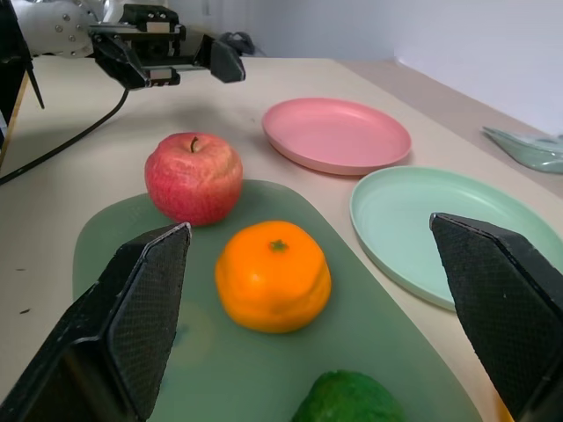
(1) Does the surface at (x=120, y=383) lie beyond 4 centimetres of the camera?
A) No B) Yes
Solution: B
(2) Is the distance from the camera to the surface at (x=171, y=47) smaller than the distance from the camera to the surface at (x=40, y=272)?
A) Yes B) No
Solution: B
(3) Find the depth of the surface at (x=195, y=116).
A) 84.0 centimetres B) 48.0 centimetres
Solution: B
(4) Determine whether the surface at (x=259, y=229) or the surface at (x=127, y=259) is closer to the camera.
A) the surface at (x=127, y=259) B) the surface at (x=259, y=229)
Solution: A
(5) What is the distance between the camera and the surface at (x=459, y=211)?
A) 50.8 centimetres B) 36.2 centimetres
Solution: B
(6) What's the as-the-crow-flies distance from the surface at (x=195, y=116) to the surface at (x=459, y=211)?
A) 51.6 centimetres B) 35.0 centimetres
Solution: B
(7) In the actual world, the surface at (x=127, y=259) is how far from the surface at (x=40, y=272)?
A) 109.1 centimetres B) 64.9 centimetres C) 38.6 centimetres D) 23.0 centimetres
Solution: D
